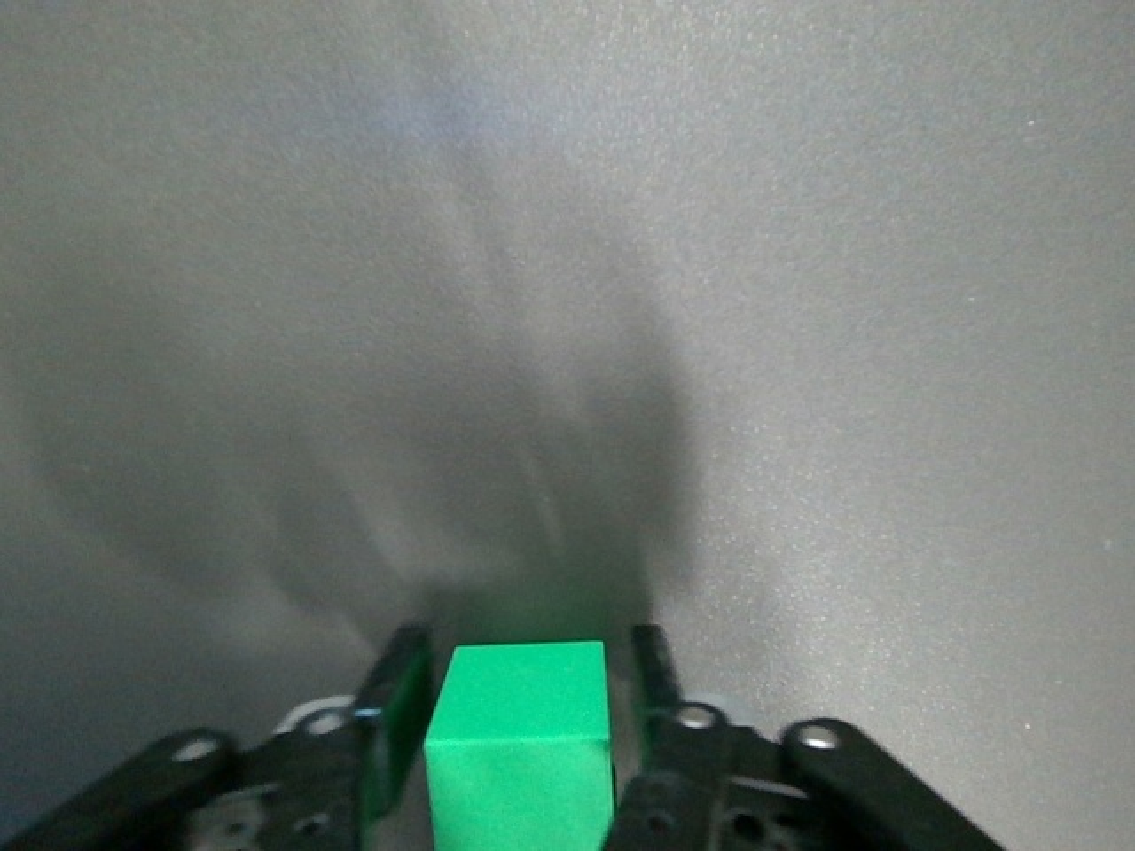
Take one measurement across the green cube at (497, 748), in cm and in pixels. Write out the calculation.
Physical size ~ 3.2 cm
Edges: (424, 751), (610, 744)
Apparent size = sqrt((610 - 424)**2 + (751 - 744)**2) = 186 px
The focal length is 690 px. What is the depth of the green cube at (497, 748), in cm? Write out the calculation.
Distance = focal length * physical size / apparent size = 690 * 3.2 / 186 = 11.9 cm
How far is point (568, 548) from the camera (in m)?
0.15
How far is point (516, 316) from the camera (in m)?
0.14
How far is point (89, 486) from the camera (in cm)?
15.1
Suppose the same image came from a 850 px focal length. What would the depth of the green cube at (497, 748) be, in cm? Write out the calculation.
Distance = focal length * physical size / apparent size = 850 * 3.2 / 186 = 14.6 cm
